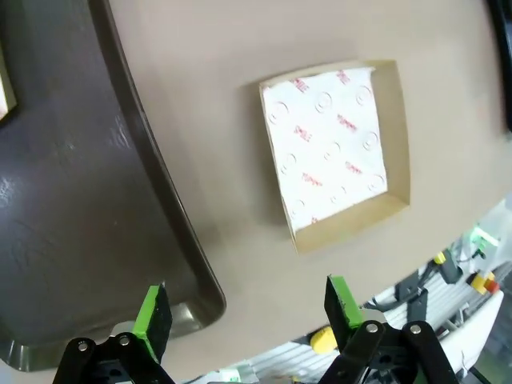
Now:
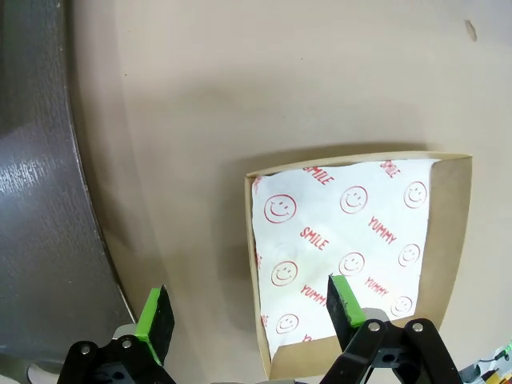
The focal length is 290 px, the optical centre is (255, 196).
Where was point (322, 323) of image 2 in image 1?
[322, 206]
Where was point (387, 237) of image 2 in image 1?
[351, 128]
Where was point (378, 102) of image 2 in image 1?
[326, 36]
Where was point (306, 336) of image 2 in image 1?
[313, 218]
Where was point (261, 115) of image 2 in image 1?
[253, 52]
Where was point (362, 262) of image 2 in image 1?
[338, 148]
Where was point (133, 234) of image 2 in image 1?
[170, 155]
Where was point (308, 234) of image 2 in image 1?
[298, 130]
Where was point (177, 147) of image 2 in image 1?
[198, 81]
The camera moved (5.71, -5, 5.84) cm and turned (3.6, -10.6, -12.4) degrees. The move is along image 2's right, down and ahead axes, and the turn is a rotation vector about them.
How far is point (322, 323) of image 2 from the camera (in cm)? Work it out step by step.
Same point in image 1: (322, 206)
Lens distortion: too large to triangulate
Estimated depth ≈ 19.4 cm
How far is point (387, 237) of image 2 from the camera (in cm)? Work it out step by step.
Same point in image 1: (351, 128)
Lens distortion: too large to triangulate
Estimated depth ≈ 17.8 cm
